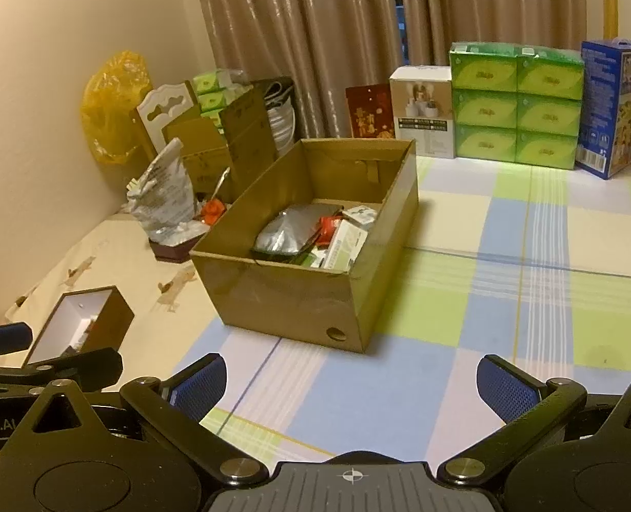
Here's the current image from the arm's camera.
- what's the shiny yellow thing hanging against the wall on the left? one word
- Bag
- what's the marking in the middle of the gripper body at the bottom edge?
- It's a small light circle with a cross through it, like a target mark.
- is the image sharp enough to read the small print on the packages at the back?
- No, the image is a bit soft and grainy, so the small print back there isn't readable.
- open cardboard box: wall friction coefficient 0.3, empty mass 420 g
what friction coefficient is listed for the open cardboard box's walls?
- The listed wall friction coefficient is 0.3.
- From this vantage point, how far off is the checked tablecloth at (x=584, y=280)? [cm] Roughly is fine.
- 45 cm
